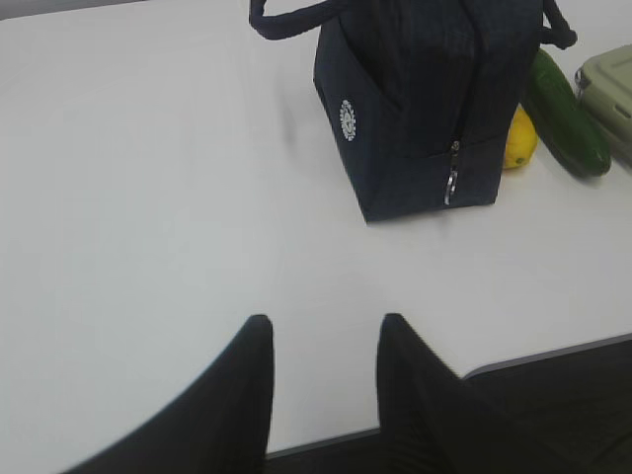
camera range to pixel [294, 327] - 384 millimetres
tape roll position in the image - can't see any tape roll
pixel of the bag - [415, 118]
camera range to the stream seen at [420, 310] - not in this picture
